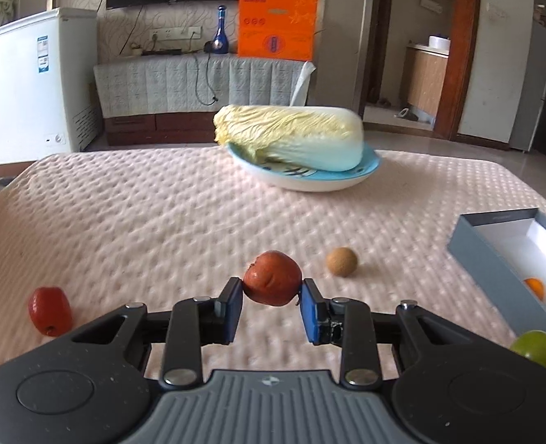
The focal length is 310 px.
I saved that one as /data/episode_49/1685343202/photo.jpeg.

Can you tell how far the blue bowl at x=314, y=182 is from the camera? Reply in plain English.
Along the camera's viewing axis, the blue bowl at x=314, y=182 is 33.2 cm out.

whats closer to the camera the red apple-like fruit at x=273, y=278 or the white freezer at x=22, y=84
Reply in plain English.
Between the red apple-like fruit at x=273, y=278 and the white freezer at x=22, y=84, the one more in the foreground is the red apple-like fruit.

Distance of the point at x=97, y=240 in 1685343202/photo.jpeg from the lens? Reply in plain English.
The distance between the lens and the point at x=97, y=240 in 1685343202/photo.jpeg is 25.7 cm.

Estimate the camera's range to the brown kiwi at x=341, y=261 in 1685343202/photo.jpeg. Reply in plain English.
Relative to the camera, the brown kiwi at x=341, y=261 in 1685343202/photo.jpeg sits at a depth of 23.9 cm.

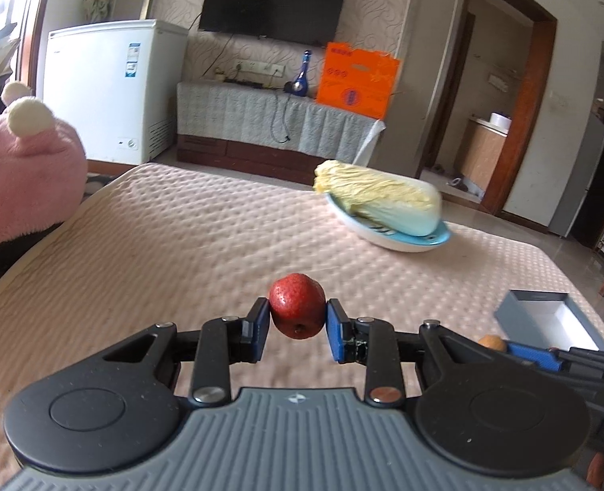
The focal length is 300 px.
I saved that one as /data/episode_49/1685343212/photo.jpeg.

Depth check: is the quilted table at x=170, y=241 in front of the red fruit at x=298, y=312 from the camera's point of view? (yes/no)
no

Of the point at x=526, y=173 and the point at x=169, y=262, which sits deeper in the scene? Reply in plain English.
As for the point at x=526, y=173 and the point at x=169, y=262, the farther away is the point at x=526, y=173.

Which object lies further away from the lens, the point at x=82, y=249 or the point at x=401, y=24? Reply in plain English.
From the camera's viewpoint, the farther of the point at x=82, y=249 and the point at x=401, y=24 is the point at x=401, y=24.

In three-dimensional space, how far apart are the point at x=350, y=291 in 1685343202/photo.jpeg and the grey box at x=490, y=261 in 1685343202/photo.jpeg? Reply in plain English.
The point at x=350, y=291 in 1685343202/photo.jpeg and the grey box at x=490, y=261 in 1685343202/photo.jpeg sit about 13.3 cm from each other.

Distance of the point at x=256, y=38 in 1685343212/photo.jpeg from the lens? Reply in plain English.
In camera coordinates, the point at x=256, y=38 in 1685343212/photo.jpeg has a depth of 164.4 cm.

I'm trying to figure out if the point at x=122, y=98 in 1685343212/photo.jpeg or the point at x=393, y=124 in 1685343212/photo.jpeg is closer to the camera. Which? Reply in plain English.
Looking at the point at x=122, y=98 in 1685343212/photo.jpeg and the point at x=393, y=124 in 1685343212/photo.jpeg, the camera sits closer to the point at x=122, y=98 in 1685343212/photo.jpeg.

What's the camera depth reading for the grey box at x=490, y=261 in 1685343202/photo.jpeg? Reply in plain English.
The grey box at x=490, y=261 in 1685343202/photo.jpeg appears at a camera distance of 22.0 cm.

